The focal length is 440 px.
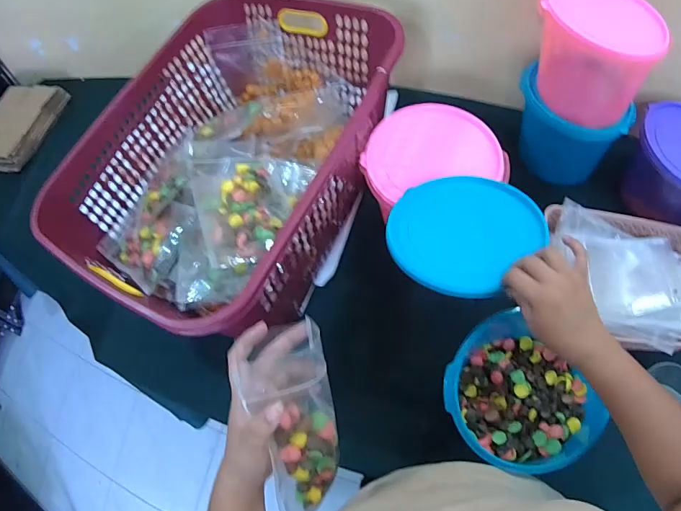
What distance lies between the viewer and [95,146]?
64.6 centimetres

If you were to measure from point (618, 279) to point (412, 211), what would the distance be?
39.6cm

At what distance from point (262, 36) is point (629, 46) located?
0.645m

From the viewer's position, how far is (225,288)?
0.587 metres

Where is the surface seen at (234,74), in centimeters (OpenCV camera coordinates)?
(-22.9, -37.2, 84.9)

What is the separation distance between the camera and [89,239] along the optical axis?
68.2cm

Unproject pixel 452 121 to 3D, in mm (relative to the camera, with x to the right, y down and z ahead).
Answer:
(172, -209, 651)

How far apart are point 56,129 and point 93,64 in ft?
0.857

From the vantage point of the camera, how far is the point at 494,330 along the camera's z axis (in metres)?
0.617

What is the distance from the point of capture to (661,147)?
596 millimetres

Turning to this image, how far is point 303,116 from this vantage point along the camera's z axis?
0.754 metres

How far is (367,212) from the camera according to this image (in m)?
0.832

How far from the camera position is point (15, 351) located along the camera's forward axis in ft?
6.073

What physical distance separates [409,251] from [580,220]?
367 mm

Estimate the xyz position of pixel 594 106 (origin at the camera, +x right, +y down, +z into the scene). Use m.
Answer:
(0.429, -0.256, 0.635)

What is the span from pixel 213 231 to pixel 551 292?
0.428 meters

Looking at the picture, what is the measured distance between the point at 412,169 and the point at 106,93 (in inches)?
48.88

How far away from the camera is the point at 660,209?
680 millimetres
